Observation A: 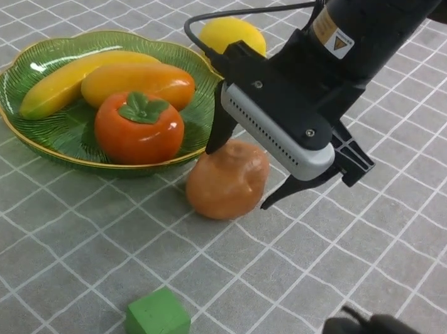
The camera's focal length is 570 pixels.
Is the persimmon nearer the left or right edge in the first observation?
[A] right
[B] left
B
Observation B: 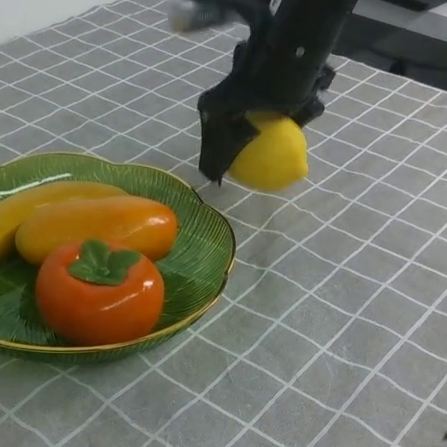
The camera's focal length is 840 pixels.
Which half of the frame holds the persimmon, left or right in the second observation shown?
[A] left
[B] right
A
